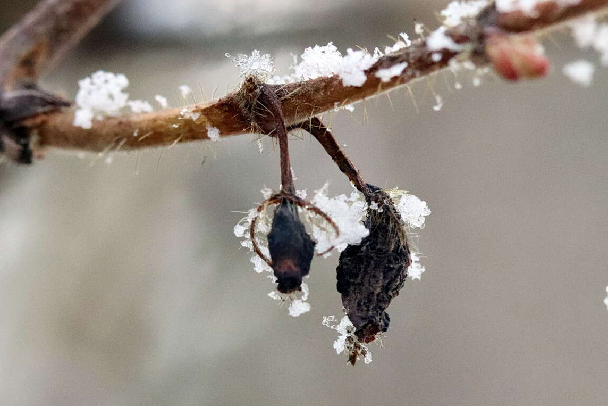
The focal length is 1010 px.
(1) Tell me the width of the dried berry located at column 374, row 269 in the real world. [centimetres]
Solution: Approximately 0.4 cm.
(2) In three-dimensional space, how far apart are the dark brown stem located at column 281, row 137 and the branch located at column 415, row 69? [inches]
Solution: Approximately 0.4 in.
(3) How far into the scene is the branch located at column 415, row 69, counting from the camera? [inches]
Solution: Approximately 2.3 in.
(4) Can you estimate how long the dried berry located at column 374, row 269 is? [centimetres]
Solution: Approximately 1.1 cm.
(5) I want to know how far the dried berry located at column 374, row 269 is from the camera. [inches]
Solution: Approximately 2.5 in.
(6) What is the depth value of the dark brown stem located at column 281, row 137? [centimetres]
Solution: Approximately 6.0 cm.
